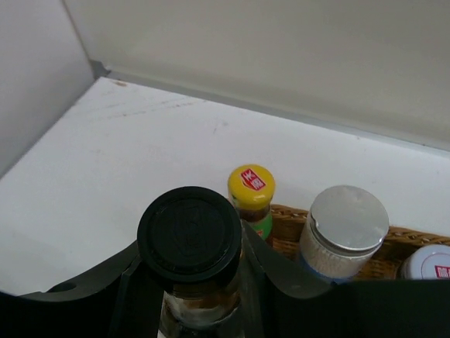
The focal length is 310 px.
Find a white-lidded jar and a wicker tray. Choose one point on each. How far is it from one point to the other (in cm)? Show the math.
White-lidded jar: pixel (345, 229), depth ≈ 22.7 cm
Wicker tray: pixel (402, 242), depth ≈ 32.0 cm
Gap across the image ≈ 10.5 cm
Depth gap = 32.0 − 22.7 = 9.3 cm
Total distance = √(gap across the image² + depth gap²) = √(10.5² + 9.3²) = 14.0 cm
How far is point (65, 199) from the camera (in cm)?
46.1
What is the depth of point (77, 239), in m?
0.420
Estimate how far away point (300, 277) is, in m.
0.079
